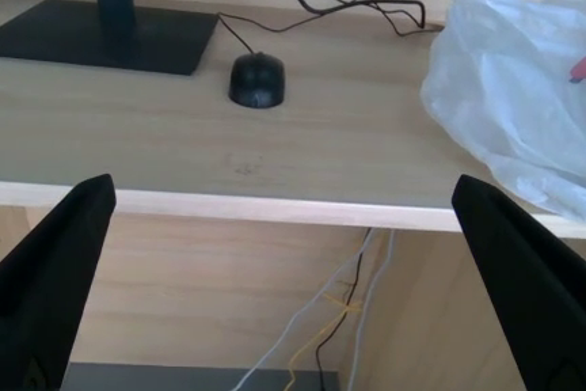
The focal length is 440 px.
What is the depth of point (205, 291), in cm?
99.9
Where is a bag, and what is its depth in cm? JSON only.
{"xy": [555, 91], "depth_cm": 27.4}
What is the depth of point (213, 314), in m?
1.049
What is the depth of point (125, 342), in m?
1.119
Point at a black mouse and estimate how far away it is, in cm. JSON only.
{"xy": [257, 91], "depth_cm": 38.2}
